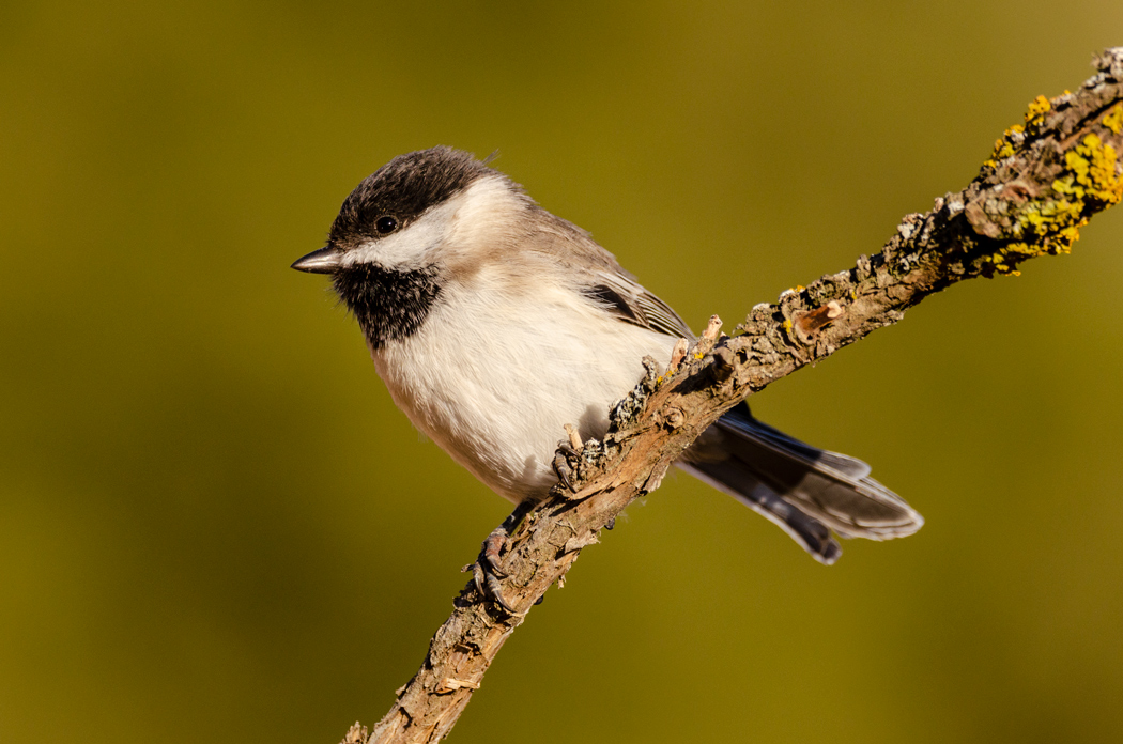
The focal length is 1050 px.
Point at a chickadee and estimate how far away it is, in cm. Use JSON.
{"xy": [548, 344], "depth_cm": 15.9}
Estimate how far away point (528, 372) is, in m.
0.158
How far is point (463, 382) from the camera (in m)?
0.159
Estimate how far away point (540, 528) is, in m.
0.141
